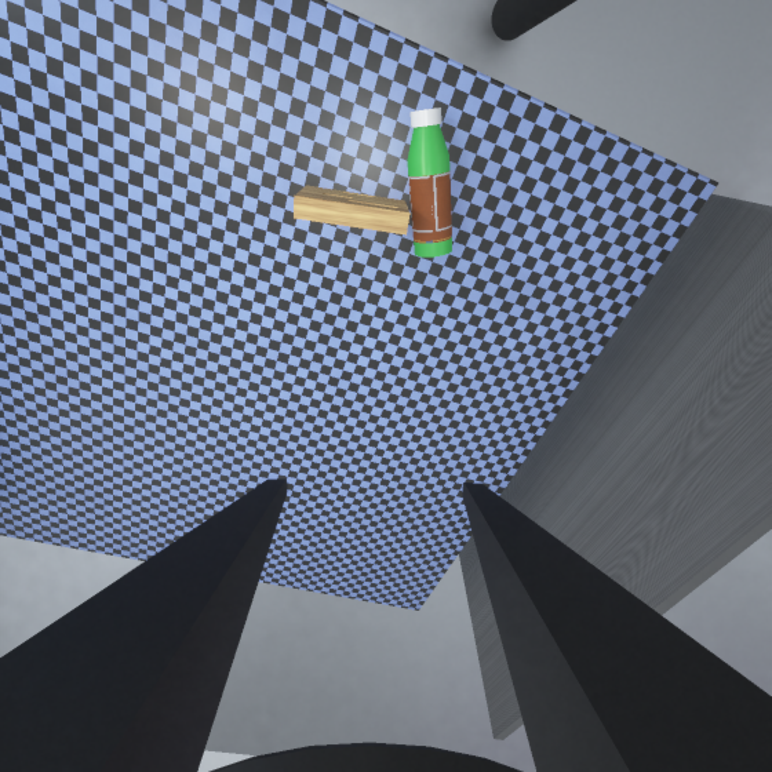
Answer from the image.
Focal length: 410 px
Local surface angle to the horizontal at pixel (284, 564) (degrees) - 0°
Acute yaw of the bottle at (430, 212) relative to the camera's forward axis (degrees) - 5°
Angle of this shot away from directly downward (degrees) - 32°
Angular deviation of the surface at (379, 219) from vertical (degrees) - 90°
